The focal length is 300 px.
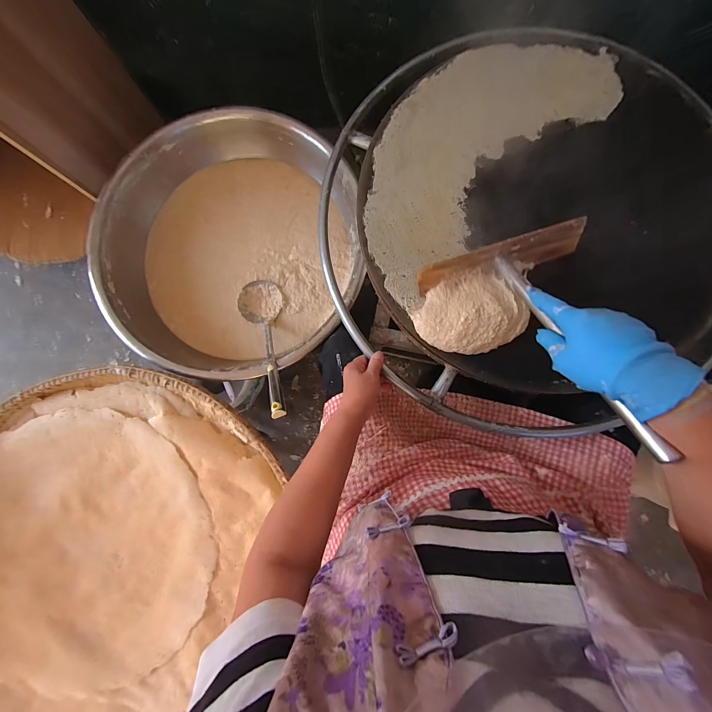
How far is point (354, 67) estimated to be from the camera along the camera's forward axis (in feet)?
2.905

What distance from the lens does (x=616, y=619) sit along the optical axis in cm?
17.6

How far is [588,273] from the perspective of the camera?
55.7 cm

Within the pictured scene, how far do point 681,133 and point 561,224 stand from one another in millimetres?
264

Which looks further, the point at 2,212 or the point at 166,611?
the point at 2,212

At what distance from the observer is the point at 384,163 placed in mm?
491

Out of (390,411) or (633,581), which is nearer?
(633,581)

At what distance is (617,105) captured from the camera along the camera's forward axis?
0.492m

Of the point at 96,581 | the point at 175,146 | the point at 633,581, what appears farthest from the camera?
the point at 175,146

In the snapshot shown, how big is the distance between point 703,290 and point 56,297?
65.27 inches

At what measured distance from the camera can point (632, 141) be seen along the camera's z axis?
0.475m

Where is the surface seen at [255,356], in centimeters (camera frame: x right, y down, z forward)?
(-24.8, 0.0, 74.4)

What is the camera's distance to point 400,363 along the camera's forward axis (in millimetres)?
1014

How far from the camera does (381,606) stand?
20.3cm

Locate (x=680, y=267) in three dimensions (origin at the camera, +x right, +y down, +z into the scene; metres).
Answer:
(0.509, -0.139, 0.473)

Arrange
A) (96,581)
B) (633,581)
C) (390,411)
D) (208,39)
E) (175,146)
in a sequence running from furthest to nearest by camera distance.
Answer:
(208,39) > (175,146) > (96,581) > (390,411) > (633,581)

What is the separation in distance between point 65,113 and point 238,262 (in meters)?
0.423

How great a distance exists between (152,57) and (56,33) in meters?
0.386

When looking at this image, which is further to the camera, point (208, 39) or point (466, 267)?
point (208, 39)

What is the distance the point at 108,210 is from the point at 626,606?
96.5cm

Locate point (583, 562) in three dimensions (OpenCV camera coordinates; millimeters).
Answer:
(161, 146, 214)

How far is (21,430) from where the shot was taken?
62.5 cm

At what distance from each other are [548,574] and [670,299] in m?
0.509
